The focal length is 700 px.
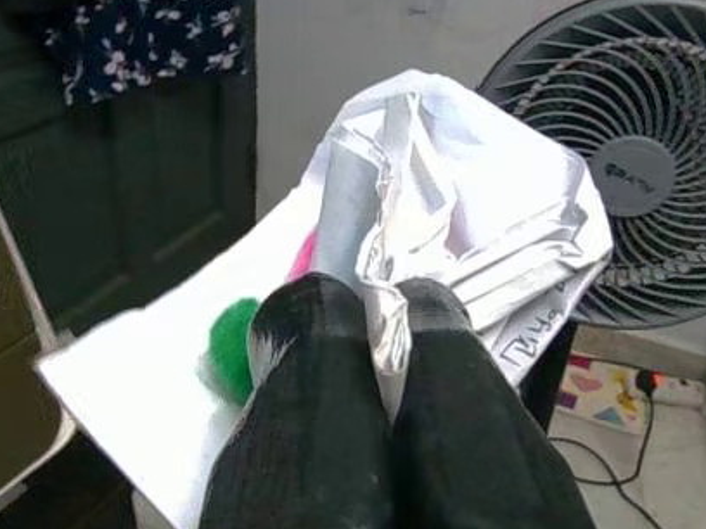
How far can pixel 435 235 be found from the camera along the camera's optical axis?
0.375 ft

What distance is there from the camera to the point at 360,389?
67 millimetres

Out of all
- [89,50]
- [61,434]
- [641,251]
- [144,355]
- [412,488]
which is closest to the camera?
[412,488]

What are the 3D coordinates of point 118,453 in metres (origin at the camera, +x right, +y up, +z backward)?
(-0.034, -0.027, -0.099)

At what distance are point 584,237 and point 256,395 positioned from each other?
0.071 m

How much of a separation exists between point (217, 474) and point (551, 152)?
0.088m

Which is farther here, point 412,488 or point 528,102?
point 528,102

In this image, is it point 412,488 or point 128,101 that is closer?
point 412,488

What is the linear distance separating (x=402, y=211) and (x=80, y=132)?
105.2 centimetres

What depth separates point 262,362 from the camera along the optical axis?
0.089 m

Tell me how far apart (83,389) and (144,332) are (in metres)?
0.016

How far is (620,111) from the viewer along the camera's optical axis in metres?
0.521

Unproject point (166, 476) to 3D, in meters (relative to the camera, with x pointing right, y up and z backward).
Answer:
(-0.027, -0.030, -0.099)

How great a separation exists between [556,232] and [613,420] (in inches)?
47.31

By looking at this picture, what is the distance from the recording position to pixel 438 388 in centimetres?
6.8

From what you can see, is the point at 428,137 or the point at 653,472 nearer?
the point at 428,137

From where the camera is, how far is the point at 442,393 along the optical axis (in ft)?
0.221

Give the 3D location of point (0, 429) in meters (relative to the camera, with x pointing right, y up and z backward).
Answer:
(-0.213, -0.100, -0.413)

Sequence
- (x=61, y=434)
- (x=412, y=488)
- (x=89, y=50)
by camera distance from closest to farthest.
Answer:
1. (x=412, y=488)
2. (x=61, y=434)
3. (x=89, y=50)

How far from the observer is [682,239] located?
21.26 inches

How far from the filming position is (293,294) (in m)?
0.088

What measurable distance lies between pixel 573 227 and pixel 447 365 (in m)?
0.061

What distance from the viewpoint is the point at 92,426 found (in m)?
0.102
